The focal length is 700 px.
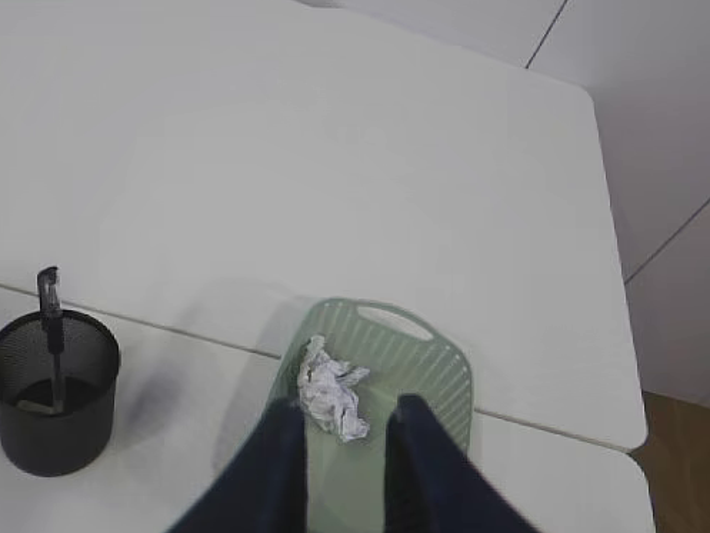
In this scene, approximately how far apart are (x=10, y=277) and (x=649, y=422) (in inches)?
55.94

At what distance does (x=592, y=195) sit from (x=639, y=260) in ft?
1.608

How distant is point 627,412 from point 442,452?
26.72 inches

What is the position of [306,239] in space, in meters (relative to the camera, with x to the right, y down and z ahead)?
(-0.051, -0.028, 0.729)

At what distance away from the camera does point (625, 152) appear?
114.3cm

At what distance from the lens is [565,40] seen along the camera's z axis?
3.301ft

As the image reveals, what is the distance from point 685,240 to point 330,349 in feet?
2.996

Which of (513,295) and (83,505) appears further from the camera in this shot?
(513,295)

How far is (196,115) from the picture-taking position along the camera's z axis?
31.30 inches

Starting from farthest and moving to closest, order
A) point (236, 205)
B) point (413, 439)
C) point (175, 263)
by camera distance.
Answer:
point (236, 205) → point (175, 263) → point (413, 439)

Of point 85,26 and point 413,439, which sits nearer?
point 413,439

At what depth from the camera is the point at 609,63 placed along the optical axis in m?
1.025

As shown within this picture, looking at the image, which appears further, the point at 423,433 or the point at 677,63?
the point at 677,63

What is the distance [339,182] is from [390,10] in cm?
34.7

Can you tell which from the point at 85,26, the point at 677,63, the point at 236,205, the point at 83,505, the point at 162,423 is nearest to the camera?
the point at 83,505

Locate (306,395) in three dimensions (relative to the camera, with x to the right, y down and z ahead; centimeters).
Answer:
(-3.9, 10.4, 56.5)

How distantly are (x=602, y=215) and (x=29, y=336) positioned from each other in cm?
67.7

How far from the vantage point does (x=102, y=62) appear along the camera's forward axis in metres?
0.805

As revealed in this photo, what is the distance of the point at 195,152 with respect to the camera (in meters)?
0.759

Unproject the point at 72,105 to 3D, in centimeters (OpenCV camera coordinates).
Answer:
(-30.3, -17.3, 75.3)

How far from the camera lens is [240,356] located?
0.624m

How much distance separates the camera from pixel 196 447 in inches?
22.17

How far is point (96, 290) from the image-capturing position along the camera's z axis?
2.053 ft
